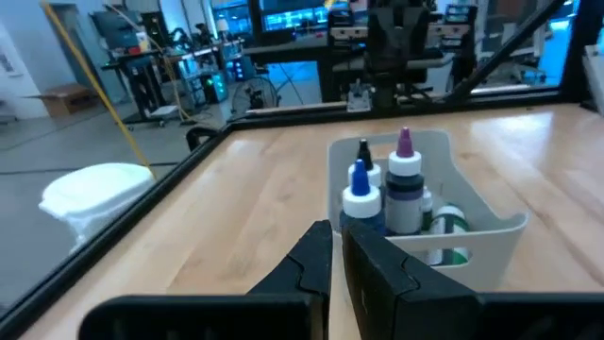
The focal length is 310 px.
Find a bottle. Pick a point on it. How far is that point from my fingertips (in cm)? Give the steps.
Where the fingertips would meet: pixel (332, 227), depth ≈ 11.0 cm
Bottle: pixel (361, 201), depth ≈ 21.8 cm
Ahead = object depth − fingertip depth = 21.8 − 11.0 = 10.8 cm
Right of the fingertips ≈ 3.1 cm
Down from the fingertips ≈ 0.1 cm
Distance = √(ahead² + right² + down²) = √(10.8² + 3.1² + 0.1²) = 11.2 cm
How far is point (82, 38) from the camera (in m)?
4.39
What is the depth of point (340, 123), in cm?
68.5
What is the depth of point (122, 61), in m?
3.63
